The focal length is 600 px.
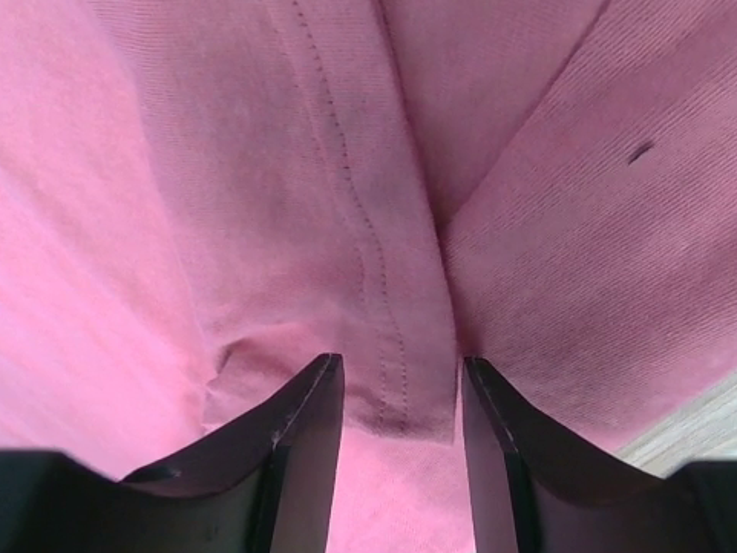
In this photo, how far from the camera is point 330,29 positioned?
0.112 m

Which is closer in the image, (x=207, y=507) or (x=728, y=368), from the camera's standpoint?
(x=207, y=507)

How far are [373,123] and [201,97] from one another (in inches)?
1.51

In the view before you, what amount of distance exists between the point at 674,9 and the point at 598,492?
2.84 inches

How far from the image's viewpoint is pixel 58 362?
0.274m

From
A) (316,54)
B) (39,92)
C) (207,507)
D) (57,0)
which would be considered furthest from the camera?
(39,92)

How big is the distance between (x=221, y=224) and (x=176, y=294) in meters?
0.058

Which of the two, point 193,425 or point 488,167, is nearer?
point 488,167

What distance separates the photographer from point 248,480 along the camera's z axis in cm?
7.3

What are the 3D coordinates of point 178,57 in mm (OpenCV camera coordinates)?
(-38, -44, 126)

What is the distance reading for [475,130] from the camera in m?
0.116

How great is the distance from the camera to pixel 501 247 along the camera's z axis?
126mm

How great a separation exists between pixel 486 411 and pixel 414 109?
0.196ft

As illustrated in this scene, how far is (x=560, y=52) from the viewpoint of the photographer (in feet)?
0.329

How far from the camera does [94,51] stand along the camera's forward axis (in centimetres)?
14.5

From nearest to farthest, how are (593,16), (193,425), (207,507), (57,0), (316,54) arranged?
(207,507), (593,16), (316,54), (57,0), (193,425)

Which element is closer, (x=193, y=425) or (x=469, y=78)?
(x=469, y=78)

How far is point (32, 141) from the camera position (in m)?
0.177

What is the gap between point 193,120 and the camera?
13.4 centimetres

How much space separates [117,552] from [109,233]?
0.162 meters

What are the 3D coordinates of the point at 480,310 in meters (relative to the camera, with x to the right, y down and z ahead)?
(0.026, 0.008, 0.138)

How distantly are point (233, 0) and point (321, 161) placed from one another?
0.112ft

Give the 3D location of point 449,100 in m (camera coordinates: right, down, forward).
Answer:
(0.016, -0.033, 0.114)
